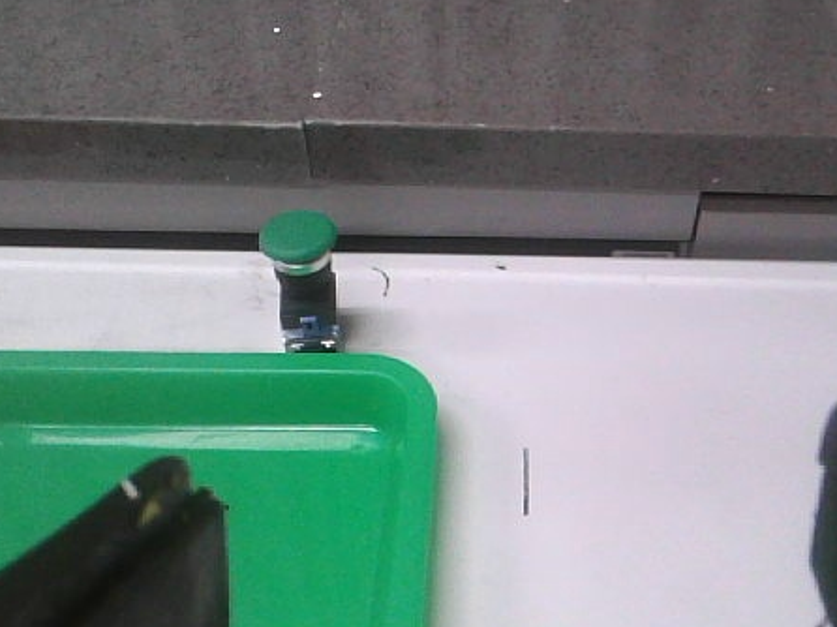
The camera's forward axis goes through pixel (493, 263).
Please provide the x, y, z coordinates, in inches, of the green button in a frame centered at the closed fingertips of the gripper and aligned with the camera (x right, y down, z forward).
Answer:
(-3.9, -1.8, 13.4)
